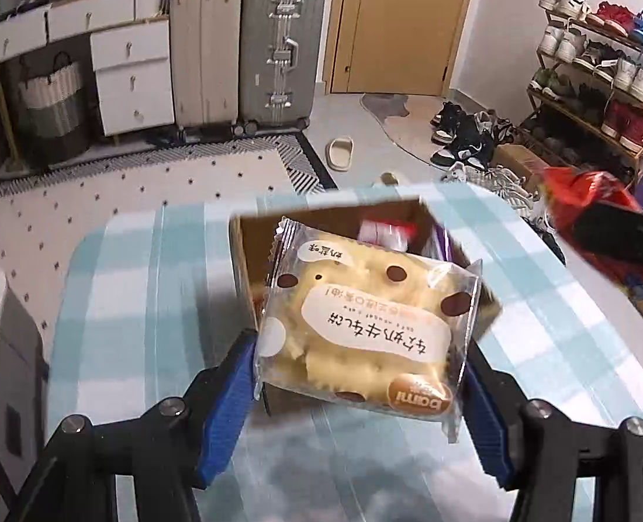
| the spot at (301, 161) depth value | 1.65m |
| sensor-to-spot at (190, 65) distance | 1.44m |
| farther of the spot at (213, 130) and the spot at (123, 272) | The spot at (213, 130) |
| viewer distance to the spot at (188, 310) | 0.38m |
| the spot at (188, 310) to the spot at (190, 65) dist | 1.51m |
